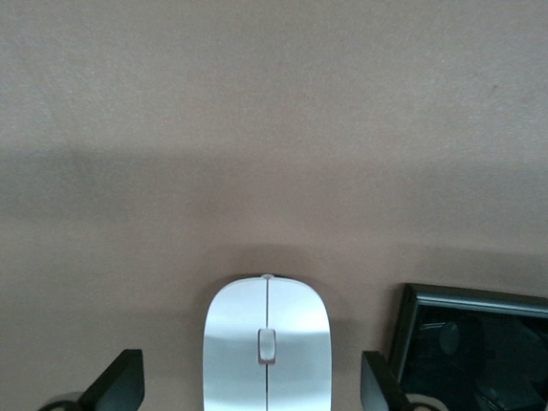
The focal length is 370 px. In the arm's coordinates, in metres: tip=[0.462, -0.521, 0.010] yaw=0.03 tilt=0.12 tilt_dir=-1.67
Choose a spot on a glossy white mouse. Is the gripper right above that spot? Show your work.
Glossy white mouse: pixel (268, 367)
Where the gripper would land: (252, 373)
Offset right in the picture ≈ 0.007 m
Offset up in the picture ≈ 0.007 m
Picture right, in the arm's axes = (cos(yaw), sin(yaw)) = (cos(0.03), sin(0.03)) = (1.000, 0.030)
Picture up, in the arm's axes = (-sin(yaw), cos(yaw)) = (-0.030, 1.000)
Move = offset right × picture right + offset up × picture up = 0.007 × (1.000, 0.030) + 0.007 × (-0.030, 1.000) = (0.007, 0.007) m
Target = tip + move = (0.462, -0.521) + (0.007, 0.007) = (0.469, -0.514) m
Distance to move = √(0.007² + 0.007²) = 0.010 m
Lined up (within 0.02 m)? 0.010 < 0.02, so yes
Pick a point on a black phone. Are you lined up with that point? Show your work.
Black phone: pixel (483, 353)
Where the gripper would land: (252, 373)
Offset right in the picture ≈ 0.101 m
Offset up in the picture ≈ 0.009 m
Picture right, in the arm's axes = (cos(yaw), sin(yaw)) = (cos(0.03), sin(0.03)) = (1.000, 0.030)
Picture up, in the arm's axes = (-sin(yaw), cos(yaw)) = (-0.030, 1.000)
Move = offset right × picture right + offset up × picture up = 0.101 × (1.000, 0.030) + 0.009 × (-0.030, 1.000) = (0.101, 0.012) m
Target = tip + move = (0.462, -0.521) + (0.101, 0.012) = (0.563, -0.509) m
Distance to move = √(0.101² + 0.012²) = 0.102 m
Lined up (within 0.02 m)? 0.102 ≥ 0.02, so no
